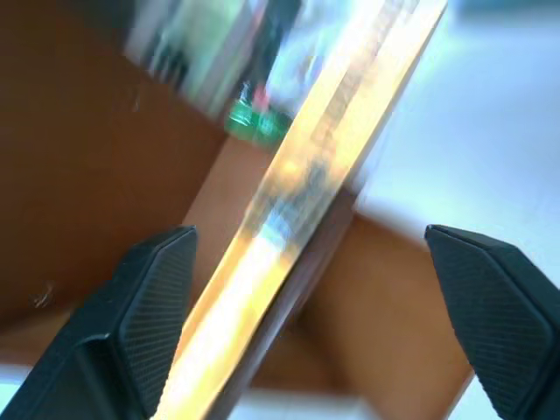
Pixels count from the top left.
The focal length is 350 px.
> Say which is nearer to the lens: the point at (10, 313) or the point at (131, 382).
The point at (131, 382).
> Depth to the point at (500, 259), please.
7.2 cm.
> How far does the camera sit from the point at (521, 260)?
7.2 cm.
